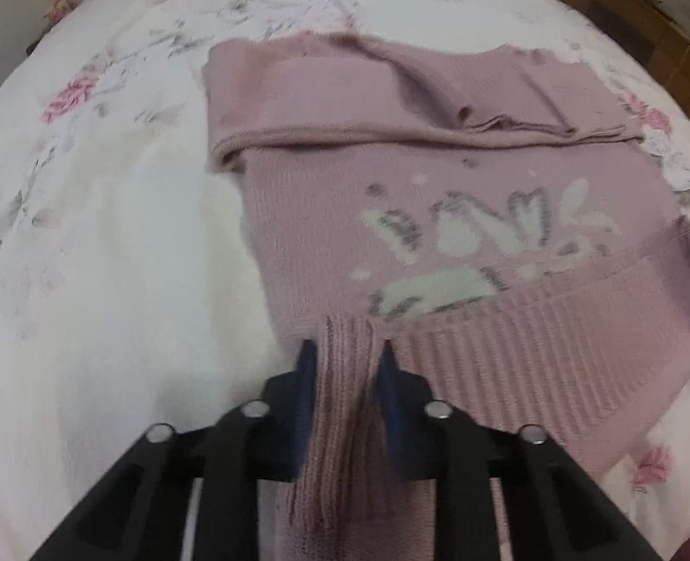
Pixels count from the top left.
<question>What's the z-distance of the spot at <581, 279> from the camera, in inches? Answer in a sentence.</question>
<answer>The spot at <581, 279> appears at a camera distance of 6 inches.</answer>
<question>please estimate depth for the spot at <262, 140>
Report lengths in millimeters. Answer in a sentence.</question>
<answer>The estimated depth of the spot at <262, 140> from the camera is 185 millimeters.</answer>
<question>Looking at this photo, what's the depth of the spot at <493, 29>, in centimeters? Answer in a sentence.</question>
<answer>The spot at <493, 29> lies at roughly 33 centimeters from the camera.</answer>
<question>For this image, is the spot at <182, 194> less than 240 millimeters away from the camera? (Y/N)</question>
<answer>Y.</answer>
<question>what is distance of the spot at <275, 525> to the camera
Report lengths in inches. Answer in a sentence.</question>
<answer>The depth of the spot at <275, 525> is 4 inches.</answer>
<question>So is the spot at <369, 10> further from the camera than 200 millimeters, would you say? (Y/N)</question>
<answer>Y.</answer>
